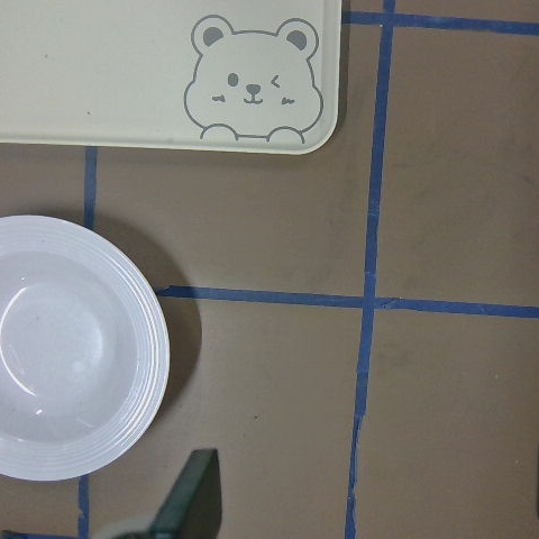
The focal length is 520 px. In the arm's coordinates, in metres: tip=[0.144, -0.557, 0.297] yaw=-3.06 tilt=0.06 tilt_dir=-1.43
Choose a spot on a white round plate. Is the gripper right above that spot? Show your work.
White round plate: at (73, 348)
Going straight down, the gripper lands at: (353, 323)
Offset right in the image ≈ -0.244 m
Offset up in the image ≈ -0.018 m
Image right, in the arm's axes = (cos(yaw), sin(yaw)) = (cos(-3.06), sin(-3.06)) = (-0.997, -0.082)
Image up, in the arm's axes = (-sin(yaw), cos(yaw)) = (0.082, -0.997)
Move = offset right × image right + offset up × image up = -0.244 × (-0.997, -0.082) + (-0.018) × (0.082, -0.997) = (0.242, 0.038) m
Target = tip + move = (0.144, -0.557) + (0.242, 0.038) = (0.386, -0.519) m
Distance to move = √(0.242² + 0.038²) = 0.245 m
Lined up (within 0.02 m)? 0.245 ≥ 0.02, so no
